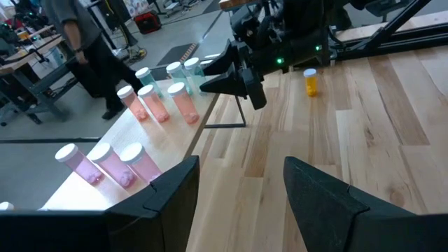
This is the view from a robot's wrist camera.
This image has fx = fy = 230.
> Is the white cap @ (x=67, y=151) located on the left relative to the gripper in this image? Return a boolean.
True
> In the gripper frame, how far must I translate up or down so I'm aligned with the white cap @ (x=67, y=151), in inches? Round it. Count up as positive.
-3
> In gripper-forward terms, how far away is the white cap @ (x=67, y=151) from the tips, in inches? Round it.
6
